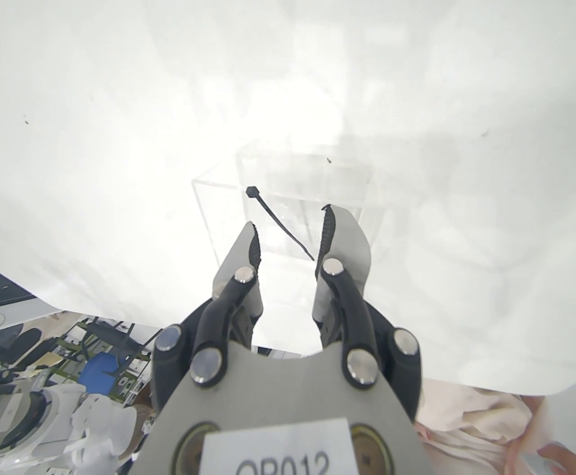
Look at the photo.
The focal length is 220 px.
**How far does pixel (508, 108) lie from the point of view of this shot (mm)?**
Around 88 millimeters.

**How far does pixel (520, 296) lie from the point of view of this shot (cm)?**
Around 15 centimeters.

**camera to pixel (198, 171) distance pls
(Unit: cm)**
Around 15 centimeters.

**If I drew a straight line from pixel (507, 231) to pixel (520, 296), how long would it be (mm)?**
Around 65 millimeters.

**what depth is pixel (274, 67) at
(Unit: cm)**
Around 10 centimeters.

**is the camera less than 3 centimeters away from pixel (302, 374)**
No.

